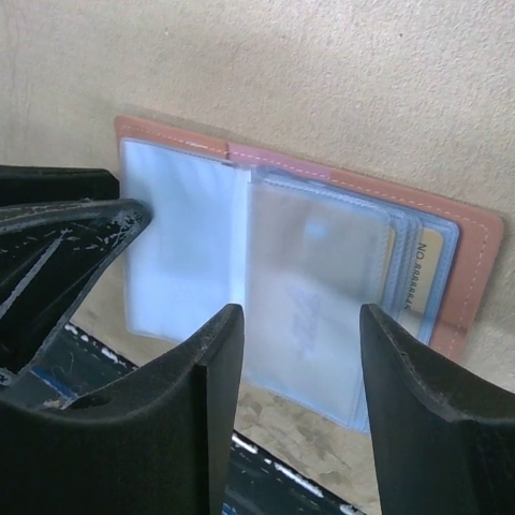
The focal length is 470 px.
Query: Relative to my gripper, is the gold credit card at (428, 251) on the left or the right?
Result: right
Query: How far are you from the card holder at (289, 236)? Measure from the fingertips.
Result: around 3.5cm
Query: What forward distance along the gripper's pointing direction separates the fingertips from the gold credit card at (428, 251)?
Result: around 1.8cm
